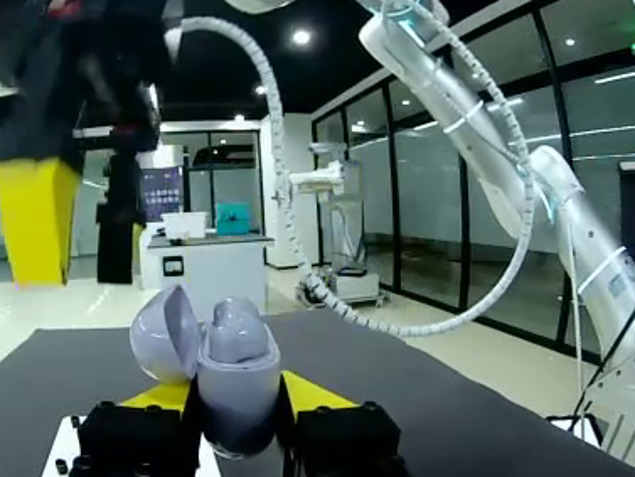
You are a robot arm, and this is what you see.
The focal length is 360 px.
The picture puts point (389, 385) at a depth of 0.43 m.
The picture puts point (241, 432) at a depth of 0.09 m.
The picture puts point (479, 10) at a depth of 2.19 m.
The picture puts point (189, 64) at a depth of 3.26 m.
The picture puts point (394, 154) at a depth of 3.71 m.
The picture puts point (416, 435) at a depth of 0.31 m.
